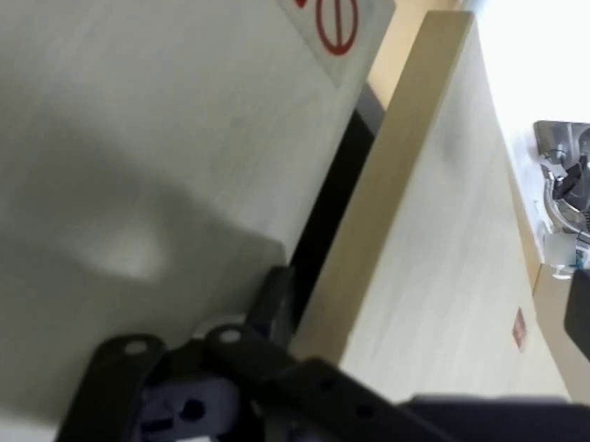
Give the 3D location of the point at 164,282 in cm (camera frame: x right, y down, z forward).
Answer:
(-3.1, 1.5, 12.8)

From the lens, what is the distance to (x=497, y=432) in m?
0.085

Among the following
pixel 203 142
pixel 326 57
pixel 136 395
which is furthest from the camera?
pixel 326 57

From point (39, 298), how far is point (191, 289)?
0.037m

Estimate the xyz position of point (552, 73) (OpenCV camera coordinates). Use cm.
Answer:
(58.5, -33.5, 114.0)

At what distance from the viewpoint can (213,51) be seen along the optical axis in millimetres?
127

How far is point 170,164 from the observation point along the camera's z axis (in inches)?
4.87

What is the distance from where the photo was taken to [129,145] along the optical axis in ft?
0.379

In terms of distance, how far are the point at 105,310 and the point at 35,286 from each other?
0.016m

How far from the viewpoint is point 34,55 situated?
99 millimetres

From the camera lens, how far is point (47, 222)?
0.346ft

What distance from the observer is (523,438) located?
3.30 inches

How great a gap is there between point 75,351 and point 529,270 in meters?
2.052

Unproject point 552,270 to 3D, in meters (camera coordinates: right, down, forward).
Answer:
(1.026, 0.199, 1.992)

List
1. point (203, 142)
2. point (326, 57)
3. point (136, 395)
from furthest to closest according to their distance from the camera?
point (326, 57) > point (203, 142) > point (136, 395)

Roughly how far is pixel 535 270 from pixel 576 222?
10.53 inches

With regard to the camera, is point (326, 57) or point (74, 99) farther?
point (326, 57)

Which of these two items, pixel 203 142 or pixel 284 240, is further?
pixel 284 240

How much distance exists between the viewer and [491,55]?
3.719ft

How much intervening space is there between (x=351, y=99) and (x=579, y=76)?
3.807 ft

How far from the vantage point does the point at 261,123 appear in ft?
0.468

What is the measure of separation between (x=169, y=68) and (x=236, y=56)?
1.9cm

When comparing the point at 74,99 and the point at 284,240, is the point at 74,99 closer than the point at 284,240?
Yes
